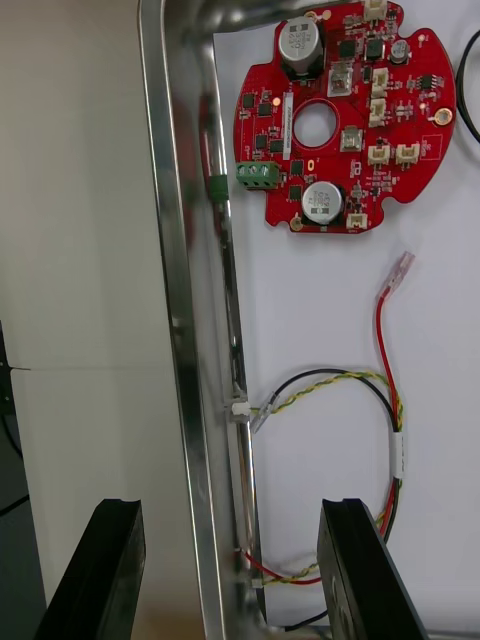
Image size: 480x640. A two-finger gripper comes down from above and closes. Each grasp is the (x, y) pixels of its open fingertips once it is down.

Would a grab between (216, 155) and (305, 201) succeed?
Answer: No

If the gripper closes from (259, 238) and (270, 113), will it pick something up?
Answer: Yes

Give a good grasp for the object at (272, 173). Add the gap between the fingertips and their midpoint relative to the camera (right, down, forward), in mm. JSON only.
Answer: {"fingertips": [[257, 214], [262, 139]], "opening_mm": 32, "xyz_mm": [13, -63, 175]}

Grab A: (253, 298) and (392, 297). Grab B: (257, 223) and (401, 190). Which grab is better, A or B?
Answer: B

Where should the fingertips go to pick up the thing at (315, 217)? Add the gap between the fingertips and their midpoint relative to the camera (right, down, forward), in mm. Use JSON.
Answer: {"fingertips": [[291, 236], [361, 171]], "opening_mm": 38, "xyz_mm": [40, -48, 167]}

